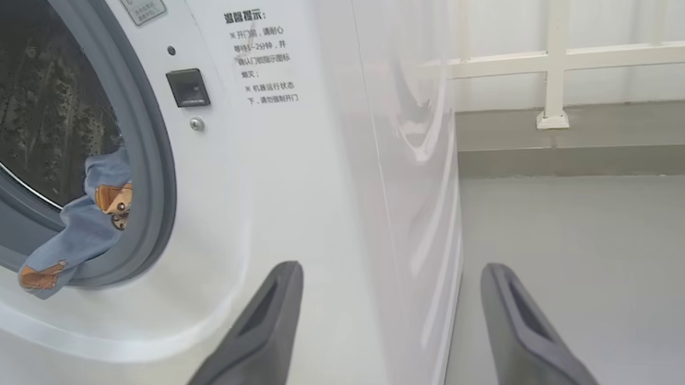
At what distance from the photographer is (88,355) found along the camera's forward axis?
17.99 inches

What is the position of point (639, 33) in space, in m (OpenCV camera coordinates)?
(0.667, -0.360, 0.996)

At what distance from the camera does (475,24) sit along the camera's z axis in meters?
1.102

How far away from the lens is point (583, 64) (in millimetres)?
1034

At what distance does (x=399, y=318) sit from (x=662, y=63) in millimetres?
992

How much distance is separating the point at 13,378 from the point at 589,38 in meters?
1.231

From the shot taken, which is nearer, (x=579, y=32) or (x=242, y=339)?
(x=242, y=339)

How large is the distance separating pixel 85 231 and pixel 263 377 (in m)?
0.407

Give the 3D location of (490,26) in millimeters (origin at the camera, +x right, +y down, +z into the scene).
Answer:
(351, -395, 1092)

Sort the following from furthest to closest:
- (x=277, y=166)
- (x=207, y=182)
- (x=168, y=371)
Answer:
1. (x=168, y=371)
2. (x=207, y=182)
3. (x=277, y=166)

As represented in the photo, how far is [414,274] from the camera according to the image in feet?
1.346

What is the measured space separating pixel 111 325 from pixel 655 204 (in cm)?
95.4

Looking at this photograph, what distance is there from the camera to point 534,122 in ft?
3.767

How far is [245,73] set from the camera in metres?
0.248

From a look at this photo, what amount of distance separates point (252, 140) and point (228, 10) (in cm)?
6.7

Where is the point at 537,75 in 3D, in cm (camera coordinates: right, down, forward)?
(48.6, -29.4, 112.8)

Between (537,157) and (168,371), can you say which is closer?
(168,371)

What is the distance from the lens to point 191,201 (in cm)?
33.5

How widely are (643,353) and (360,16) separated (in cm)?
59.1

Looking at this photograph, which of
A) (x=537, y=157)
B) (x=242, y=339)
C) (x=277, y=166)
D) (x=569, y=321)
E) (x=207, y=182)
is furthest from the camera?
(x=537, y=157)

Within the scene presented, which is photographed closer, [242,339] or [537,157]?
[242,339]

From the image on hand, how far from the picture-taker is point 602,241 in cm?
79.3

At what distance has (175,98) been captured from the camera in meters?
0.290
